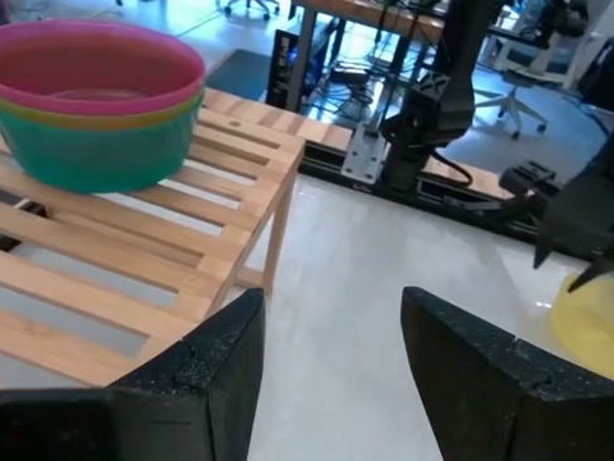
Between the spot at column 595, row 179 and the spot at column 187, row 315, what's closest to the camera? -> Pretty sure it's the spot at column 187, row 315.
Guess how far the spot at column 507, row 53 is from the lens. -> Maybe 344.7 cm.
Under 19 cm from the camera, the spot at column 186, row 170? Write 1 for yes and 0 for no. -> 0
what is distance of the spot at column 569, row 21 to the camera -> That's 158.7 cm.
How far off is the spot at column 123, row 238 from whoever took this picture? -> 22.0 cm.
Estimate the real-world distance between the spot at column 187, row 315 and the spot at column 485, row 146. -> They're about 301.5 cm apart.
